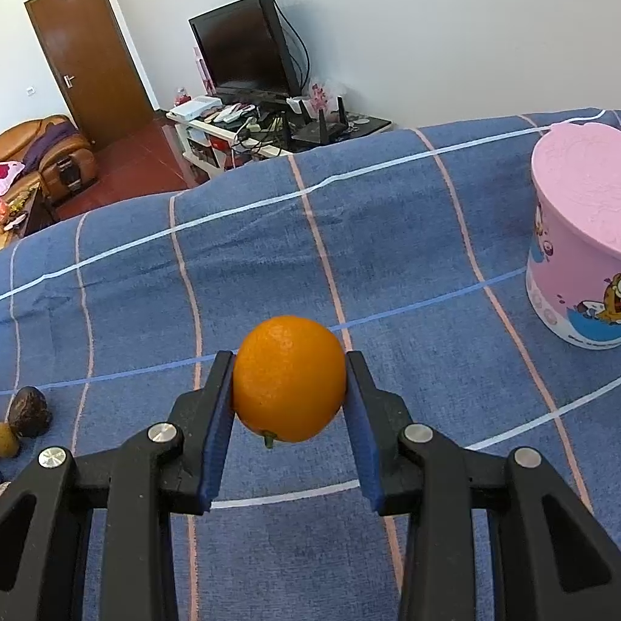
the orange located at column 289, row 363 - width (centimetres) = 3.1
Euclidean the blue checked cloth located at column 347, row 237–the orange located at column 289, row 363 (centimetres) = 13.8
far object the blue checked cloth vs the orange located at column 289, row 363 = blue checked cloth
